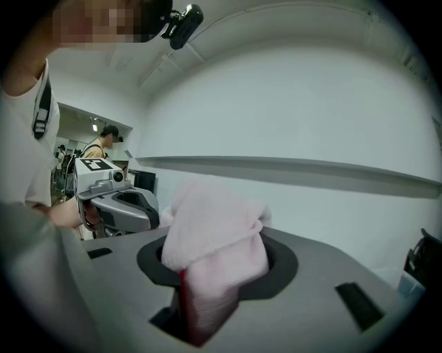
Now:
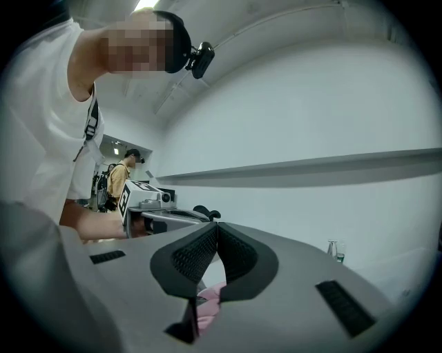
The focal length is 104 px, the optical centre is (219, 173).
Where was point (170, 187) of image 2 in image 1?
[151, 170]
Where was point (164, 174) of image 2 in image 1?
[144, 154]
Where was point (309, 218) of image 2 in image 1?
[296, 215]
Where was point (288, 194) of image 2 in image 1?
[278, 190]
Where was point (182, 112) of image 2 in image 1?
[170, 87]
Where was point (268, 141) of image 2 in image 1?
[266, 132]
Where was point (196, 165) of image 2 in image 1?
[181, 148]
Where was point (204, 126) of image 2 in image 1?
[194, 105]
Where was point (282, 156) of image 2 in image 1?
[280, 151]
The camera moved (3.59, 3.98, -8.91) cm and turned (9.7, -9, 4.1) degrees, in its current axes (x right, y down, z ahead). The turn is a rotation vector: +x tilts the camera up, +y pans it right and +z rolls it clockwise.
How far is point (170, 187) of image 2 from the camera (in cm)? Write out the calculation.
Match in image 1: (151, 170)
Lens distortion: too large to triangulate
Estimated depth ≈ 186.9 cm
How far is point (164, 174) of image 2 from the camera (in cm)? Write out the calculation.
Match in image 1: (144, 154)
Lens distortion: too large to triangulate
Estimated depth ≈ 186.4 cm
